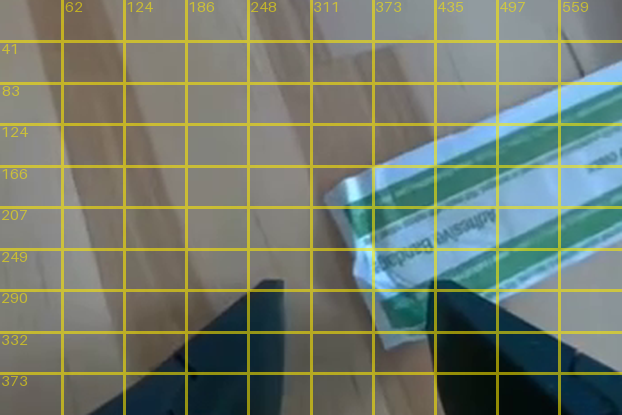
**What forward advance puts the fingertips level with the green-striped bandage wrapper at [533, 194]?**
1.4 cm.

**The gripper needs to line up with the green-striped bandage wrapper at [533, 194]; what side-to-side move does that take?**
Right: 3.5 cm.

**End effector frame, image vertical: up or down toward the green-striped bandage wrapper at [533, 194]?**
Up.

